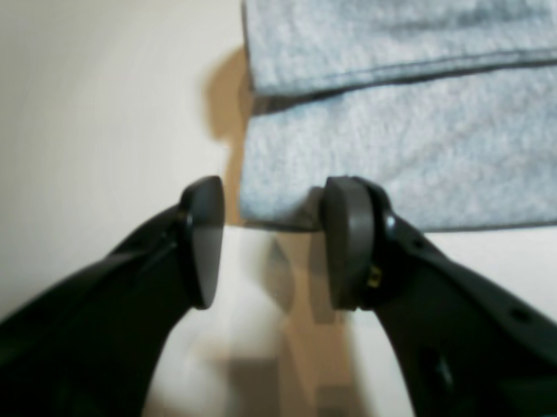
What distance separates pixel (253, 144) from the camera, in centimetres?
It's 12.9 centimetres away.
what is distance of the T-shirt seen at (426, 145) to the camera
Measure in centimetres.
Approximately 11.5 centimetres.
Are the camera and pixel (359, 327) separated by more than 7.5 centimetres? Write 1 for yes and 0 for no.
1
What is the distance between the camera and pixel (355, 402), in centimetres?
It's roughly 11.2 centimetres from the lens.
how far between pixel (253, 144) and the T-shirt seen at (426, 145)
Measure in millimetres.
About 66 millimetres, straight-line.
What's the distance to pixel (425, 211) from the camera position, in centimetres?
11.2 centimetres from the camera.
